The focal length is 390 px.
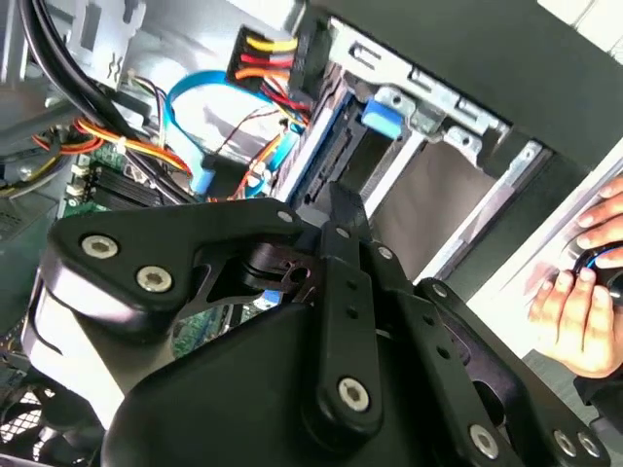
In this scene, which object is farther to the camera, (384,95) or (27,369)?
(27,369)

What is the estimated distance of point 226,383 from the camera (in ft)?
0.208

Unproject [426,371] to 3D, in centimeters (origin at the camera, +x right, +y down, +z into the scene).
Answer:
(2.4, 2.9, 7.9)

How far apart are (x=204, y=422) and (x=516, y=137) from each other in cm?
15.2

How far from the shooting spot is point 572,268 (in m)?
0.382

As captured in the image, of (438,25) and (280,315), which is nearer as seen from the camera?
(280,315)

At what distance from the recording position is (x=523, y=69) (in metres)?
0.136

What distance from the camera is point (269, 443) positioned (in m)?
0.058

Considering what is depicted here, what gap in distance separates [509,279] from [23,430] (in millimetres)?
470

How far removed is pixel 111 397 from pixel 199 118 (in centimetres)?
28.6

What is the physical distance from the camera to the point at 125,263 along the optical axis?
71 millimetres

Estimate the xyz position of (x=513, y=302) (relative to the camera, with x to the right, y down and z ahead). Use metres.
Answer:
(0.220, 0.077, 0.416)

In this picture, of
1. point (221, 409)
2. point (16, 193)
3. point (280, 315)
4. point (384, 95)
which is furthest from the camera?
point (16, 193)

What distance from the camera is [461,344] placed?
0.109 m

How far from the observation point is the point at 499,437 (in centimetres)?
6.9

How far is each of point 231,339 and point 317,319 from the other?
0.018m

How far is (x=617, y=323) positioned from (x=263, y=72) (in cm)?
39.2

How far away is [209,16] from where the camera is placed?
278 mm

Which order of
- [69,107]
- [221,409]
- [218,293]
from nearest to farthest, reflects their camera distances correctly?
[221,409] < [218,293] < [69,107]

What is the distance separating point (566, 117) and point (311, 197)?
0.108m

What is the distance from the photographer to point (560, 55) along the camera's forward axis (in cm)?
13.4

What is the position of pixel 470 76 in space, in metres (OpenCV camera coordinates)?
(0.057, -0.056, 0.137)

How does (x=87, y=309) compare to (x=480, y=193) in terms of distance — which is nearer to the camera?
(x=87, y=309)
